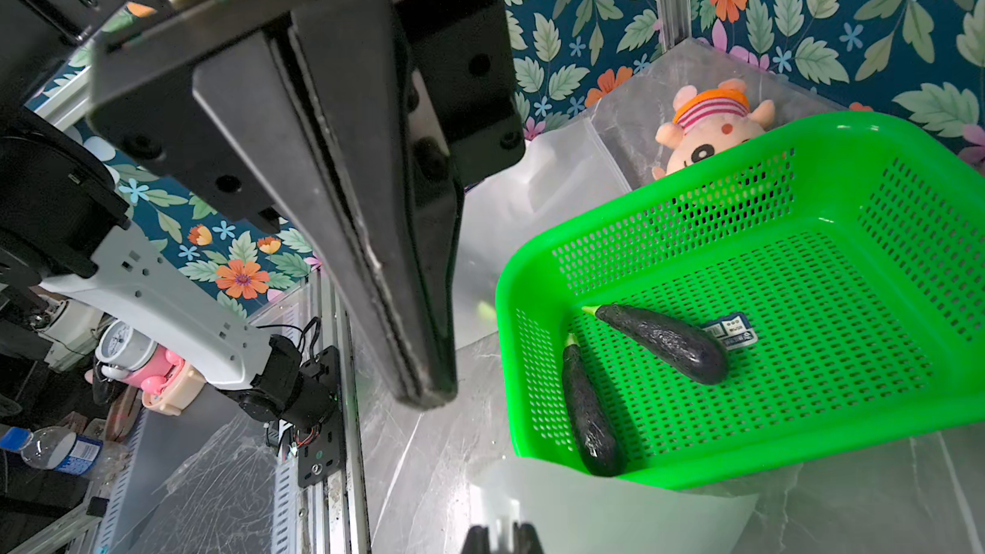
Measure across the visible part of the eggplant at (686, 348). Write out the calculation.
Real size: about 12.0 cm
Opposite edges: (619, 305), (726, 374)
Apparent size = sqrt((726 - 619)^2 + (374 - 305)^2) = 127 px
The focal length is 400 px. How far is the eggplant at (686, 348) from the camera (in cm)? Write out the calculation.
Distance from the camera = focal length * real size / apparent size = 400 * 12.0 / 127 = 37.8 cm
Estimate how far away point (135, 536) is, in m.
0.637
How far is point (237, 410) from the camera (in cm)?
68.7
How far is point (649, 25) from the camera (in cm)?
70.3
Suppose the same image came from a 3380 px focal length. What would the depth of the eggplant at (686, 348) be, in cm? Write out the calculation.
Distance from the camera = focal length * real size / apparent size = 3380 * 12.0 / 127 = 319.4 cm
